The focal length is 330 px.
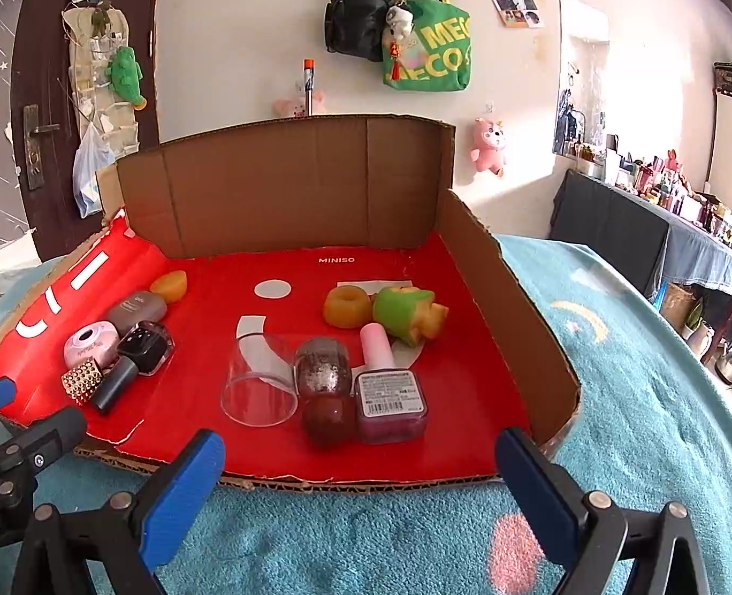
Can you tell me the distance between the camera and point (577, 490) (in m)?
0.061

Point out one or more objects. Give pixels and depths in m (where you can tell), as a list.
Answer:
- glitter bottle (323,375): 0.160 m
- teal towel-covered table (652,394)
- green toy (406,314): 0.200 m
- orange ring (347,306)
- pink-capped bottle (390,394): 0.156 m
- clear cup (261,389)

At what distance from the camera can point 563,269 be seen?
347 mm

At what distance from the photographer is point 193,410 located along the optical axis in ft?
0.535

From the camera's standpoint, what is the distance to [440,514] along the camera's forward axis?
0.122 metres

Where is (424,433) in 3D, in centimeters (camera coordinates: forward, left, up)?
(15.7, -3.1, -6.9)

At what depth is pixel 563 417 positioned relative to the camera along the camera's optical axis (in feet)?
0.338

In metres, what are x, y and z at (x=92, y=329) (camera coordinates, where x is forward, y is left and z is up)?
(0.186, 0.209, -0.017)

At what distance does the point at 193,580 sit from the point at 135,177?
1.225 ft

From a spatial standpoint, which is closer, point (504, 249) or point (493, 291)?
point (493, 291)

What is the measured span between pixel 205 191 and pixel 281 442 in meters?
0.270

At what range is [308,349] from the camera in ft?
0.563

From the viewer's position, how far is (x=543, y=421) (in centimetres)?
11.9

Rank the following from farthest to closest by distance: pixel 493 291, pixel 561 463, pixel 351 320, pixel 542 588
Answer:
pixel 351 320 → pixel 493 291 → pixel 561 463 → pixel 542 588

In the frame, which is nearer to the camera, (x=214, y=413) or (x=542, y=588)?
(x=542, y=588)

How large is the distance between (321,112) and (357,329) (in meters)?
1.176

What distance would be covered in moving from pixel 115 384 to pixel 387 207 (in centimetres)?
28.0

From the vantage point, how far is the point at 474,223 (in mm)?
208
